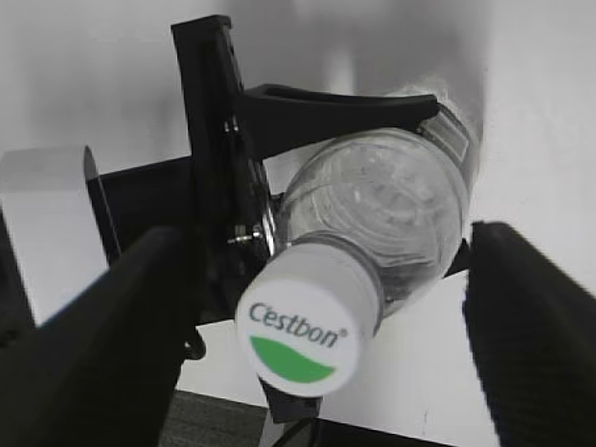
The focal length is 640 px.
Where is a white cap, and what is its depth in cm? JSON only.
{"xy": [309, 313], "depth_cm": 15.3}
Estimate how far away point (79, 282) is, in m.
0.169
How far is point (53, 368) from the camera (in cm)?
7.5
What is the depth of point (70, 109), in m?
0.376
